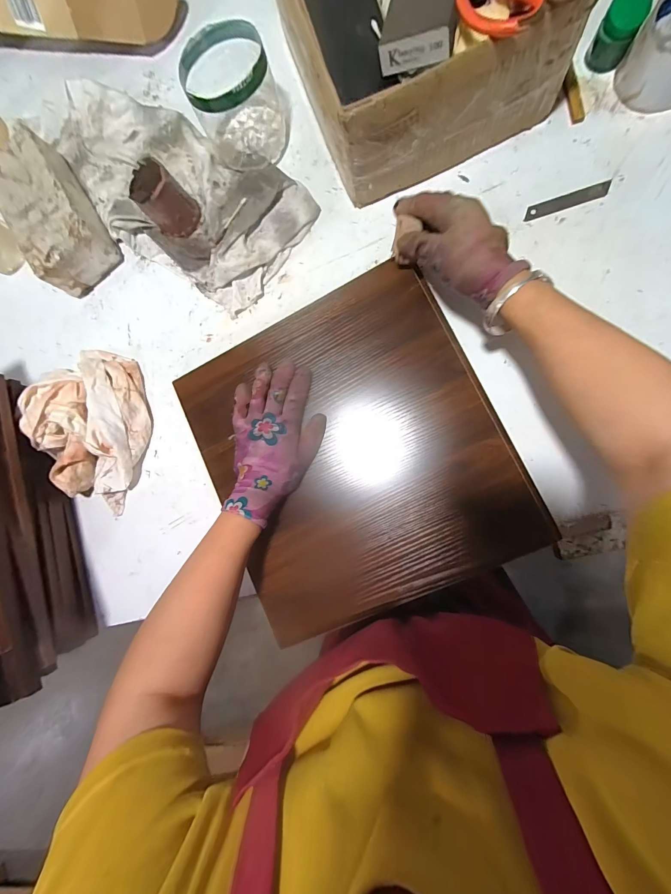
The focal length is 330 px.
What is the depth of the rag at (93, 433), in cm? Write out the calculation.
Edge pixels: (115, 354), (115, 516)
Actual span ≈ 22.8 cm
Apparent span = 516 - 354 = 162 px
Distance from the camera = focal length × actual span / apparent span = 330 × 22.8 / 162 = 46.4 cm
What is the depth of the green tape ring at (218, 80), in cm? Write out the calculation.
Edge pixels: (223, 20), (222, 112)
Actual span ≈ 10.5 cm
Apparent span = √((223 - 222)² + (112 - 20)²) = 92 px
Distance from the camera = focal length × actual span / apparent span = 330 × 10.5 / 92 = 37.7 cm
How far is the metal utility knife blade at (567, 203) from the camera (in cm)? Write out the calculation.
Edge pixels: (525, 215), (609, 188)
Actual span ≈ 10.6 cm
Apparent span = √((609 - 525)² + (215 - 188)²) = 88 px
Distance from the camera = focal length × actual span / apparent span = 330 × 10.6 / 88 = 39.8 cm
